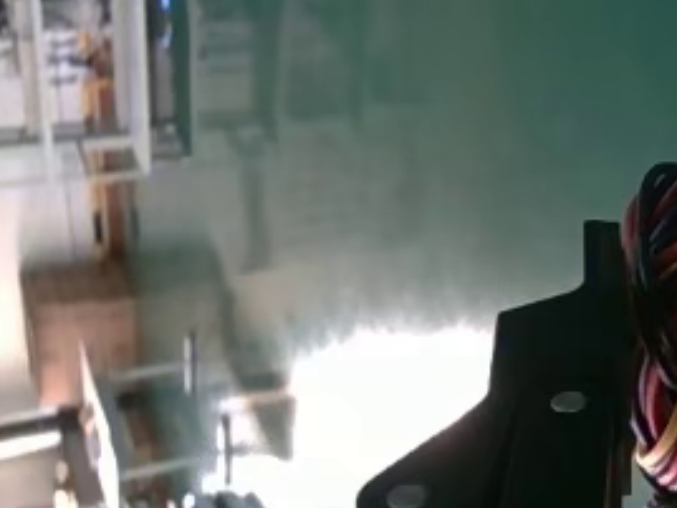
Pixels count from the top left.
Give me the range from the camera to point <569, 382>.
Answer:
around 0.126m
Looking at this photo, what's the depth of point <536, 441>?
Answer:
around 0.116m
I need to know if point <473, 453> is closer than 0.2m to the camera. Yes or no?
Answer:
yes
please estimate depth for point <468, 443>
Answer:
around 0.120m
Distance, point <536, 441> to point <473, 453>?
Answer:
around 0.007m
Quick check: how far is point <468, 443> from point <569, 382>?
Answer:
around 0.015m
